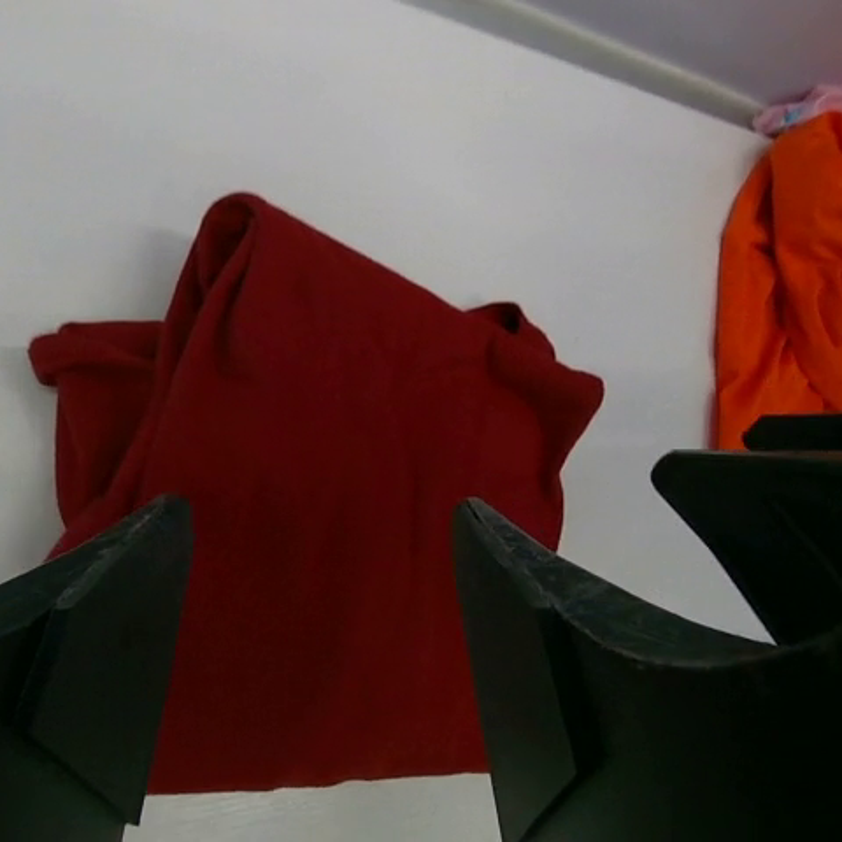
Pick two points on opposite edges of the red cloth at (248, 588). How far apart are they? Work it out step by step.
Physical size ≈ 22.6 cm
Edges: (185, 792), (354, 253)
Size in the image = √((354 - 185)² + (792 - 253)²) = 565 px
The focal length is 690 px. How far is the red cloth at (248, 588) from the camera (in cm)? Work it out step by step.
Depth = focal length · physical size / size in the image = 690 · 22.6 / 565 = 27.6 cm
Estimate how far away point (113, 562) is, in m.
0.103
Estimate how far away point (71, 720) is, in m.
0.086
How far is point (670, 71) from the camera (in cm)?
49.4
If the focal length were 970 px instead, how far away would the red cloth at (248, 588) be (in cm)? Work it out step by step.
Depth = focal length · physical size / size in the image = 970 · 22.6 / 565 = 38.8 cm
